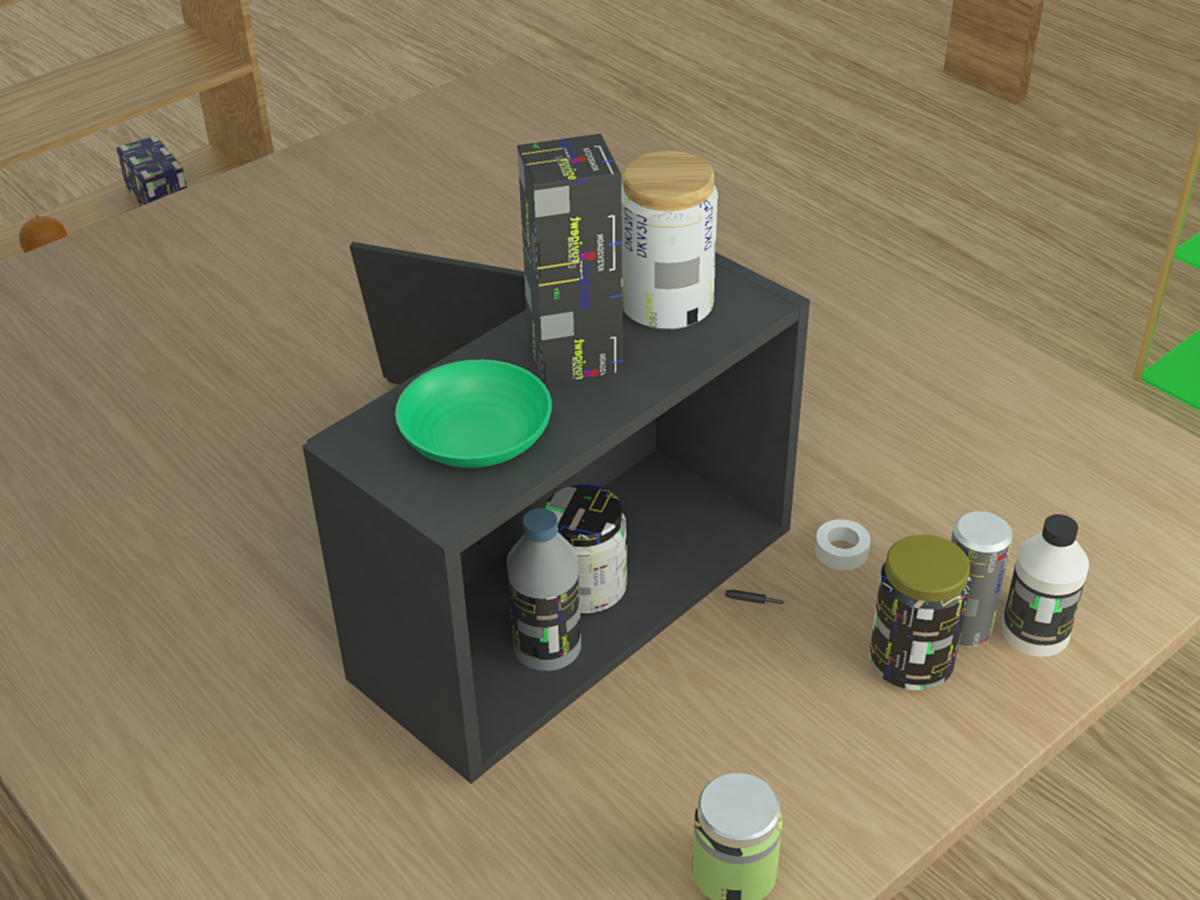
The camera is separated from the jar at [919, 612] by 5 ft.
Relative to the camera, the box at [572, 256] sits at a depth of 4 ft.
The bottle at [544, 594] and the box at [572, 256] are 1 ft apart.
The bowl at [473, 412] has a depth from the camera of 4 ft.
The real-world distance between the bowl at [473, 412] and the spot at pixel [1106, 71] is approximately 10 ft.
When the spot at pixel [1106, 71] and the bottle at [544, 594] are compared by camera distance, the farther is the spot at pixel [1106, 71].
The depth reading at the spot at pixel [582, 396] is 4 ft.
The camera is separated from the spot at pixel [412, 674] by 4 ft.
